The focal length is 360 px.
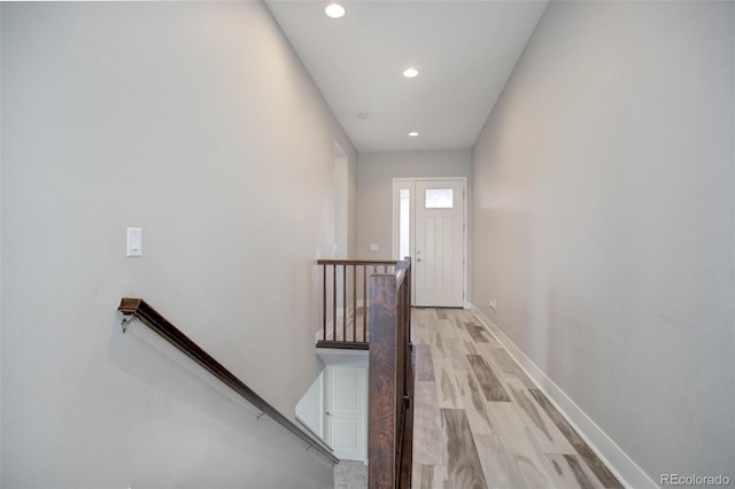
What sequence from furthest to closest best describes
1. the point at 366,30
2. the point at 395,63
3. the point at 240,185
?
the point at 395,63
the point at 366,30
the point at 240,185

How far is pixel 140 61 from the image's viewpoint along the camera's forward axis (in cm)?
145

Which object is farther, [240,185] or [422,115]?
[422,115]

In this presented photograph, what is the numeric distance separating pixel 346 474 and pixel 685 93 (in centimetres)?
556

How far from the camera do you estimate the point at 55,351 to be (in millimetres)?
1121

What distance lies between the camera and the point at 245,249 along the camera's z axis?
92.4 inches

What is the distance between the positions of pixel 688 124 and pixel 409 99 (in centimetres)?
324

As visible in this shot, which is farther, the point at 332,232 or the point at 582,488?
the point at 332,232

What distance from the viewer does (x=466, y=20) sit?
270 cm

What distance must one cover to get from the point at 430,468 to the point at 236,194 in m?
1.89

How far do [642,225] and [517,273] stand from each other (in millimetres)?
1951

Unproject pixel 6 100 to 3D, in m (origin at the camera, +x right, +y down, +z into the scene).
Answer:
(-1.02, -0.41, 1.01)

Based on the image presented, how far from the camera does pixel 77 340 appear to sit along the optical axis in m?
1.19

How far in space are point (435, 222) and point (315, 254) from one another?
3082 millimetres

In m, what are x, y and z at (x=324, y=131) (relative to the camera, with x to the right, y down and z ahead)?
(-0.51, -1.35, 4.27)

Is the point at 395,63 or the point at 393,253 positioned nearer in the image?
the point at 395,63

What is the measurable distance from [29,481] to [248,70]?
7.50 ft

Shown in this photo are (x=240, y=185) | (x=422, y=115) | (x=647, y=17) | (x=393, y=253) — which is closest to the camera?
(x=647, y=17)

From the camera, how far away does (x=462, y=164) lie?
6273 mm

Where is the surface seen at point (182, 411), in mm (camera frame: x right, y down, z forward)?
(-850, 766, 1640)

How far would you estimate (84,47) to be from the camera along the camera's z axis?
48.0 inches

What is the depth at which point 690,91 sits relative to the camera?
1287 mm

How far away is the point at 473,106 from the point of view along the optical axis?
438 centimetres
